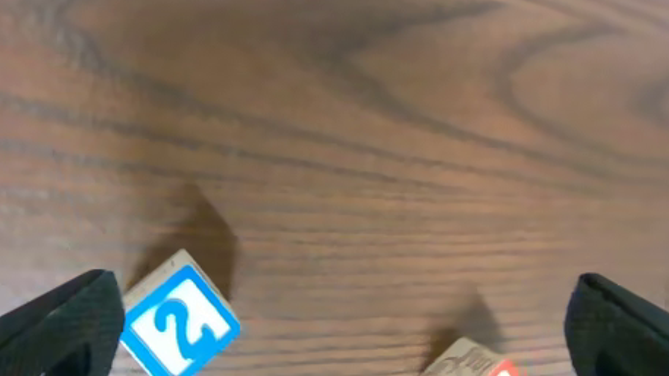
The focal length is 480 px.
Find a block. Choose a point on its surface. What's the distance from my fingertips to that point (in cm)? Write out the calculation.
Where the fingertips would meet: pixel (335, 296), depth ≈ 9.5 cm
Block: pixel (182, 324), depth ≈ 15.1 cm
Forward = object depth − fingertip depth = 15.1 − 9.5 = 5.6 cm
Right of the fingertips ≈ -5.0 cm
Down from the fingertips ≈ 2.9 cm
Straight-line distance = √(forward² + right² + down²) = √(5.6² + (-5.0)² + 2.9²) = 8.0 cm
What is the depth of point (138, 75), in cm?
18.2
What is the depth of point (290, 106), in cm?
20.3
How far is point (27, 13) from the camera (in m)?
0.170
